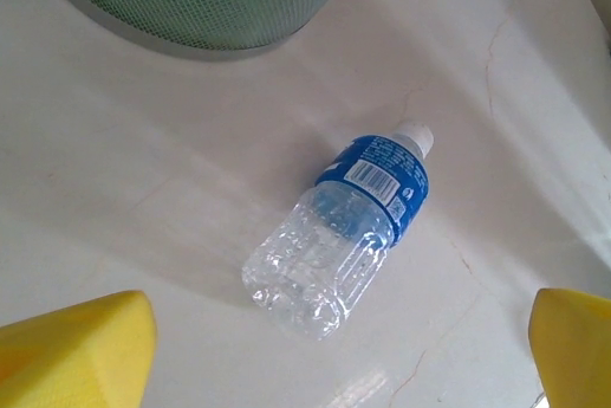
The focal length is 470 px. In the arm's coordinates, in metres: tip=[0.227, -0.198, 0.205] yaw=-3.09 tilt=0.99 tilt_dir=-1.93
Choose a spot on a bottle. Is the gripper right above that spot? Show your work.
Bottle: at (307, 274)
Where the gripper would land: (158, 337)
Offset right in the picture ≈ 0.065 m
Offset up in the picture ≈ 0.031 m
Picture right, in the arm's axes = (cos(yaw), sin(yaw)) = (cos(-3.09), sin(-3.09)) = (-0.999, -0.052)
Picture up, in the arm's axes = (-sin(yaw), cos(yaw)) = (0.052, -0.999)
Move = offset right * picture right + offset up * picture up = 0.065 * (-0.999, -0.052) + 0.031 * (0.052, -0.999) = (-0.063, -0.034) m
Goal = tip + move = (0.227, -0.198) + (-0.063, -0.034) = (0.164, -0.232) m
Distance to move = sqrt((-0.063)^2 + (-0.034)^2) = 0.072 m
Lined up (within 0.02 m)? 0.072 >= 0.02, so no
